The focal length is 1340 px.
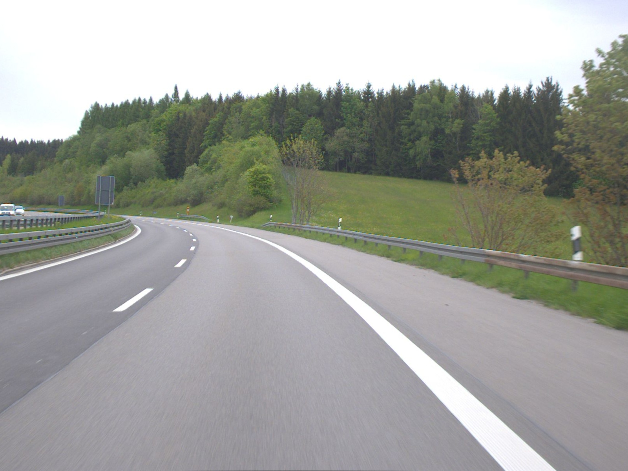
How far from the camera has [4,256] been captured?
34894 mm

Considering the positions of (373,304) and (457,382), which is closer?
(457,382)

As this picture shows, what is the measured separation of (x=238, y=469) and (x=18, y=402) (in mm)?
3362

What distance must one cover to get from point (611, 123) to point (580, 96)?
1.54 m

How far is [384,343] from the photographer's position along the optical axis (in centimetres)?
1549

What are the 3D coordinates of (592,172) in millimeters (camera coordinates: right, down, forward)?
(8629, -1940, 41860)

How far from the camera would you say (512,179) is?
213 feet

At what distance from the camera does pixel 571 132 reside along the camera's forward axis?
4228cm

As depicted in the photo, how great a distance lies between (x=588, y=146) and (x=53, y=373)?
109 ft

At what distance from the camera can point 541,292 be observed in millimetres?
24392

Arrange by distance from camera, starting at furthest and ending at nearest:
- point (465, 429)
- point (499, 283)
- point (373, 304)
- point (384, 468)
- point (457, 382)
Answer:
point (499, 283) → point (373, 304) → point (457, 382) → point (465, 429) → point (384, 468)

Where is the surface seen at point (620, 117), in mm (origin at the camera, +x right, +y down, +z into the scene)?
(8900, -3401, 39185)

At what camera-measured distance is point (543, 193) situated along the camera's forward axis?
6648 cm

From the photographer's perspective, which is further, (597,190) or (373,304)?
(597,190)

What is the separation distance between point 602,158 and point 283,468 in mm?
33330

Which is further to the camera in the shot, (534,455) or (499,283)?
(499,283)

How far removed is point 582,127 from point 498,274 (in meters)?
13.1

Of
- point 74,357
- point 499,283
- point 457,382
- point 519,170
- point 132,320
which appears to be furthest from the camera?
point 519,170

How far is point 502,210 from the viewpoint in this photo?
63.1 meters

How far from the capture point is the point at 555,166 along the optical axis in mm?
65601

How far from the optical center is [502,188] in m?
65.4

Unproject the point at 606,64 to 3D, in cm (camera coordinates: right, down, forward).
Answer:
(934, -541, 4305)

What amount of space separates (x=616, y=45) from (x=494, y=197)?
2445 cm
